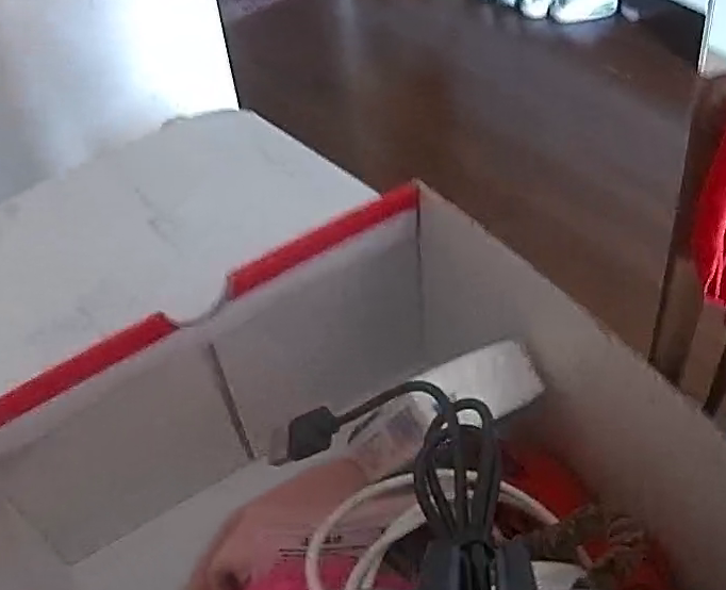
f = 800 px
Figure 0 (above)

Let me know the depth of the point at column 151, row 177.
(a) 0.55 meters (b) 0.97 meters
(a)

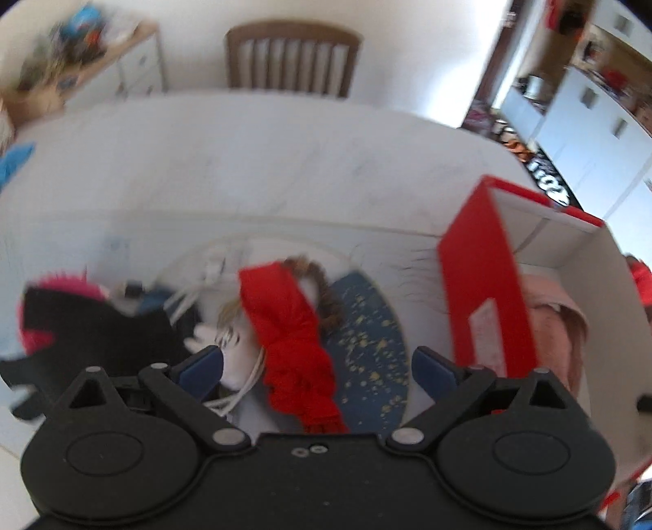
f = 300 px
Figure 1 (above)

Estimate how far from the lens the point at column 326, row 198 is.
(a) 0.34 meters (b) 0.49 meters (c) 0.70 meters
(a)

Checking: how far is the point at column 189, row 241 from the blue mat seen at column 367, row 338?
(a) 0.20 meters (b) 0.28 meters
(a)

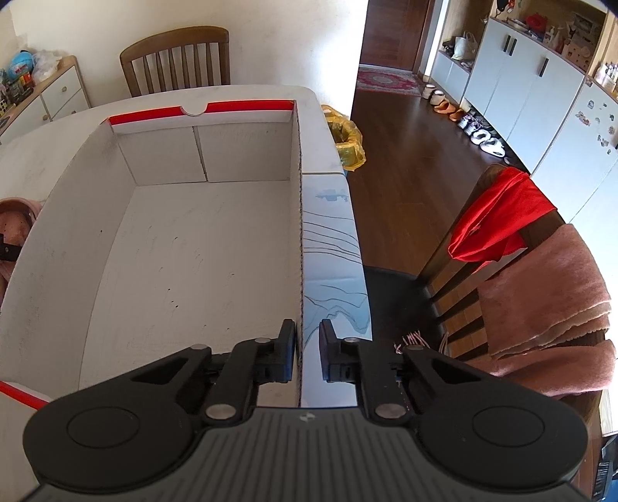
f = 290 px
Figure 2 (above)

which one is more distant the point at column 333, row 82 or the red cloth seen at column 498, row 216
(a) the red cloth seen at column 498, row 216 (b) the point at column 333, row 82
(b)

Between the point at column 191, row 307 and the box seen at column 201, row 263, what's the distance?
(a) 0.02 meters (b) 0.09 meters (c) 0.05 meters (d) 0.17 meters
(c)

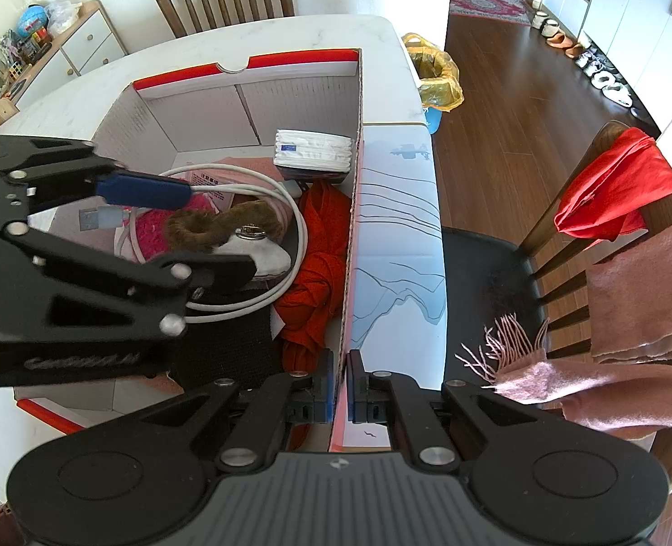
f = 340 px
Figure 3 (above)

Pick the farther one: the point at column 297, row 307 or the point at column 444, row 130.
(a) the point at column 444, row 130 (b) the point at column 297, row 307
(a)

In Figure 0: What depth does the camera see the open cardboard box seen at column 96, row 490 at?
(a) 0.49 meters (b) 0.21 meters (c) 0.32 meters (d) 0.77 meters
(c)

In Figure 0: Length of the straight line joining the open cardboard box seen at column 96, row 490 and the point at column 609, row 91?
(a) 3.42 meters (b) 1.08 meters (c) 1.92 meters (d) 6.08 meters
(c)

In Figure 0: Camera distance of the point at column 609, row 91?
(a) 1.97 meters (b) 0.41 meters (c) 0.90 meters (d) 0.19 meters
(a)

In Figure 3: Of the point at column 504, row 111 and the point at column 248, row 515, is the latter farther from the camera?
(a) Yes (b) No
(b)

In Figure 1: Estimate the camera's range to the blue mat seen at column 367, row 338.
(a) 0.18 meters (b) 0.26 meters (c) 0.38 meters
(b)

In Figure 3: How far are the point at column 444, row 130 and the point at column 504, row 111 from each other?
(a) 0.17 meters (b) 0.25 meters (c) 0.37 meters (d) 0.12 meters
(c)

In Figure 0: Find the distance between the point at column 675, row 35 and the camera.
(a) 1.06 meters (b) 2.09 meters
(b)

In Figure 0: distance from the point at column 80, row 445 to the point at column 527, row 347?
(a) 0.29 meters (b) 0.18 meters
(b)

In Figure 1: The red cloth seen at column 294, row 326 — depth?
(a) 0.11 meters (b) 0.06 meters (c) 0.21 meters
(c)

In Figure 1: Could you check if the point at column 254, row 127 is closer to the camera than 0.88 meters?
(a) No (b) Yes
(b)

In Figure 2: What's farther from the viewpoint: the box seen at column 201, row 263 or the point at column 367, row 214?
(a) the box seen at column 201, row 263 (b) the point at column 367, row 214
(b)

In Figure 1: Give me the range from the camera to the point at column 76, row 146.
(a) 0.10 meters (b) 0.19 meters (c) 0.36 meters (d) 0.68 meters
(c)

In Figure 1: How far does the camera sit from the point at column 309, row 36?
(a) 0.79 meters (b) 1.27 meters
(a)

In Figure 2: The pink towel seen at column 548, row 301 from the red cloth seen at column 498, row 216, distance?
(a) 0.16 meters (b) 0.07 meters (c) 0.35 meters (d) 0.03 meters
(a)

